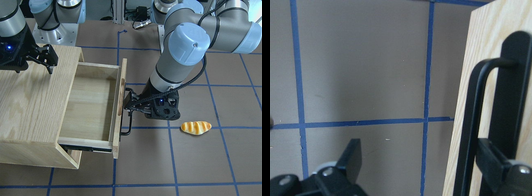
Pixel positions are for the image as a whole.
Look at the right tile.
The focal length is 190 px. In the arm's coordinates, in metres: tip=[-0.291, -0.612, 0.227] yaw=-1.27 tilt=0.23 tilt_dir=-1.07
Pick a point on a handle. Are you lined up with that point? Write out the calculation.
Handle: pixel (470, 123)
Going straight down, the gripper lands at: (386, 99)
Gap right in the picture ~ 0.031 m
Gap up in the picture ~ 0.024 m, ignoring height (the point only appears below the landing spot because of the viewpoint)
Picture right, in the arm's axes = (cos(yaw), sin(yaw)) = (cos(-1.27), sin(-1.27)) = (0.296, -0.955)
Picture up, in the arm's axes = (-sin(yaw), cos(yaw)) = (0.955, 0.296)
Move = gap right * picture right + gap up * picture up = 0.031 * (0.296, -0.955) + 0.024 * (0.955, 0.296) = (0.032, -0.023) m
New position = tip + move = (-0.291, -0.612) + (0.032, -0.023) = (-0.259, -0.635) m
Distance to move = sqrt(0.032**2 + (-0.023)**2) = 0.039 m
Lined up (within 0.02 m)? 0.039 >= 0.02, so no
